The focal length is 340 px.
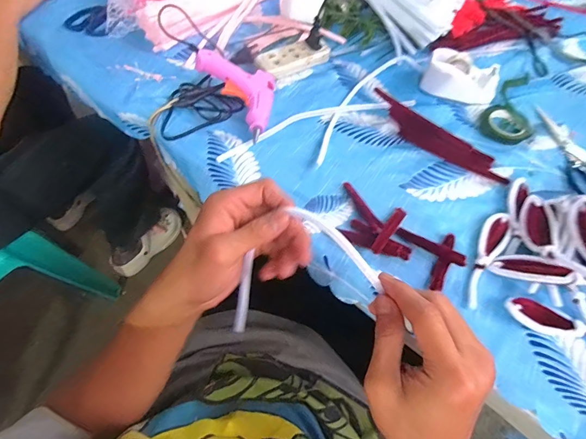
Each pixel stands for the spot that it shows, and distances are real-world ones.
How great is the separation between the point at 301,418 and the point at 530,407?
0.235 meters

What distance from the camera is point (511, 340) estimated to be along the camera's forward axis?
0.332 meters

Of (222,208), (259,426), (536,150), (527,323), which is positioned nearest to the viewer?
(222,208)

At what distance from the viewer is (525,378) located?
1.031ft

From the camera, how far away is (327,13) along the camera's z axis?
0.550 metres

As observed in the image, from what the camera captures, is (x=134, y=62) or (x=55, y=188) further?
(x=55, y=188)

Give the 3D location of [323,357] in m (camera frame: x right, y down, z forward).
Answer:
(0.043, 0.195, 0.482)

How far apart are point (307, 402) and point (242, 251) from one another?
24.1cm

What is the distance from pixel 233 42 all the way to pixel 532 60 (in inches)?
19.06

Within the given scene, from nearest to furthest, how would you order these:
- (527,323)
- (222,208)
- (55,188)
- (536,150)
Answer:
(222,208) < (527,323) < (536,150) < (55,188)

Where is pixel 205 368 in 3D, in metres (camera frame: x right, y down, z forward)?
(-0.115, 0.196, 0.451)

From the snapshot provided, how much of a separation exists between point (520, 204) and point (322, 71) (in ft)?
1.072

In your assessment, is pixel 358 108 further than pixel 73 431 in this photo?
Yes

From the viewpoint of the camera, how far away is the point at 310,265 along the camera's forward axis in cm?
37.4

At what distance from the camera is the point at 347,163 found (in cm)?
43.3

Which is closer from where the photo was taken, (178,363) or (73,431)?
(73,431)

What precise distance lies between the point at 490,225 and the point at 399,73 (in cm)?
27.4

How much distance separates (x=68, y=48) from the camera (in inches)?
21.37

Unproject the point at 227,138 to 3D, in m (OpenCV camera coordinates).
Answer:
(-0.085, -0.105, 0.444)

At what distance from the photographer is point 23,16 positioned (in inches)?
21.50

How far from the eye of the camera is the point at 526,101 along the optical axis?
50.2 centimetres

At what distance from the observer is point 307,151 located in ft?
1.443

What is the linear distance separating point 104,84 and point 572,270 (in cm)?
62.5
